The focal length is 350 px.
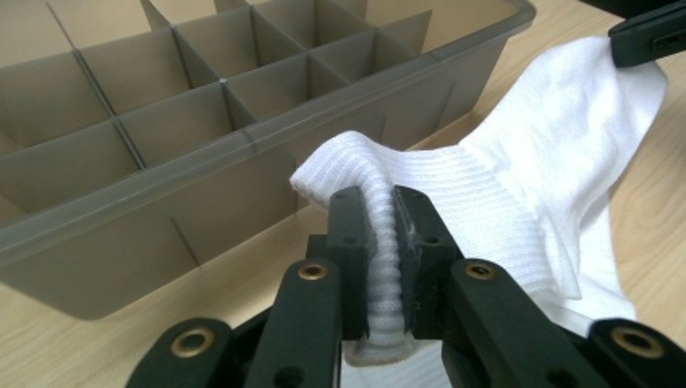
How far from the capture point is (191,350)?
0.184 feet

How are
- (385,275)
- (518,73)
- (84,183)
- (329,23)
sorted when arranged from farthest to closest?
(518,73), (329,23), (84,183), (385,275)

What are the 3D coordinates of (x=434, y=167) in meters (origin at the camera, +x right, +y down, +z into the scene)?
(0.041, -0.012, 0.160)

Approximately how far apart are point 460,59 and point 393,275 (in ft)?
0.46

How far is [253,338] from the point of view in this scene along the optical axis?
0.07 m

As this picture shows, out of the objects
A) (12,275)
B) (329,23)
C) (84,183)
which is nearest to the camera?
(12,275)

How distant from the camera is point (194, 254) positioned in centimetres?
16.9

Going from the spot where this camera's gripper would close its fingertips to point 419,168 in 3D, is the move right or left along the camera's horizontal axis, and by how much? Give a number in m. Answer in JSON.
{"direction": "right", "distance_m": 0.024}

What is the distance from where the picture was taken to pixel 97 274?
5.38 inches

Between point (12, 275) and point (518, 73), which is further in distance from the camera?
point (518, 73)

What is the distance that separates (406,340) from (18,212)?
190mm

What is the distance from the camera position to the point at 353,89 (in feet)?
0.50

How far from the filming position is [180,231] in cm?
14.9

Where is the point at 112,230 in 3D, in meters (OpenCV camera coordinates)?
(-0.082, 0.013, 0.124)

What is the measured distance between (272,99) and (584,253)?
20.8 centimetres

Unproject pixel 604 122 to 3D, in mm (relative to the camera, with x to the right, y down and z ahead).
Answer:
(151, -42, 202)

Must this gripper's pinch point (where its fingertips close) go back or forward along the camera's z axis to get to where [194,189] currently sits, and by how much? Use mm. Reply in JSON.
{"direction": "forward", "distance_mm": 22}

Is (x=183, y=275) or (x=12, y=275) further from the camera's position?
(x=183, y=275)

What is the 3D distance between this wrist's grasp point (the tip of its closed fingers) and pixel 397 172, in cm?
3.8

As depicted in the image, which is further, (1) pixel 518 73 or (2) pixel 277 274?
(1) pixel 518 73

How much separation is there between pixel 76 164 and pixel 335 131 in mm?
131

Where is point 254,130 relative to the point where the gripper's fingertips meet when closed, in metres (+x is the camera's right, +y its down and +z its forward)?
(-0.043, -0.031, 0.018)

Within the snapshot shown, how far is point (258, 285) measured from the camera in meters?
0.18

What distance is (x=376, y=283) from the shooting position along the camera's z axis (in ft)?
0.29

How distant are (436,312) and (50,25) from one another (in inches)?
12.49

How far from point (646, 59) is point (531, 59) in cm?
12.7

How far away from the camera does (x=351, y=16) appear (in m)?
0.26
